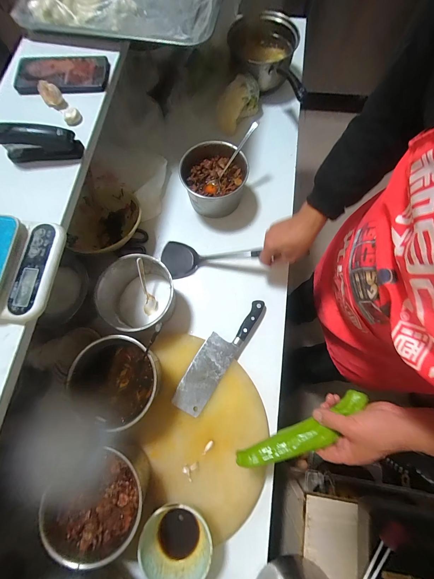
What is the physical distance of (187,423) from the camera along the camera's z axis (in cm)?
51.8

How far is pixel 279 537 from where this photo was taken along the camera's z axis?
0.63 m

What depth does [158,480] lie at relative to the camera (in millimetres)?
485

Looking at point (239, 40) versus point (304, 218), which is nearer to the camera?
point (304, 218)

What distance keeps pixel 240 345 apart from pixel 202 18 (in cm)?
64.7

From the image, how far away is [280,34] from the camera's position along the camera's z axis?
0.70m

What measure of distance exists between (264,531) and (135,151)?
2.966 feet

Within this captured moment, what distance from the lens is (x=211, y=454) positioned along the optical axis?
19.35 inches

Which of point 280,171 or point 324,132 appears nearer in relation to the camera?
point 280,171

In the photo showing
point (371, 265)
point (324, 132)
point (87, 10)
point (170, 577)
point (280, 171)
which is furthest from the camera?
point (324, 132)

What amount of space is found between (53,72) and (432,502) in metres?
1.10

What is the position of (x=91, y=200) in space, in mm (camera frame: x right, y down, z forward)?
(-304, -217, 619)

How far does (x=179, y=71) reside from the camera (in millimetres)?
738

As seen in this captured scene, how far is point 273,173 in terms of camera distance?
0.69 m

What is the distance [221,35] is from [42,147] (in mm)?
599

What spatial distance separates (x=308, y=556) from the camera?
18.37 inches

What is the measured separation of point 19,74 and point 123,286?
1.359 ft

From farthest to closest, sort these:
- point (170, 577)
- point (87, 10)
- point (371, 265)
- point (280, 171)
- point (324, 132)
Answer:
point (324, 132) → point (280, 171) → point (87, 10) → point (170, 577) → point (371, 265)

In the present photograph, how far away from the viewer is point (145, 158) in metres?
0.69

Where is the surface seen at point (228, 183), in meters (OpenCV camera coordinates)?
(0.027, -0.256, 0.617)

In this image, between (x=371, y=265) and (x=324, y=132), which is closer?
(x=371, y=265)

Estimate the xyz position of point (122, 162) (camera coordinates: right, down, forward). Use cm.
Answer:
(-25.1, -33.7, 67.4)

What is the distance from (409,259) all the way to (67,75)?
60.0cm
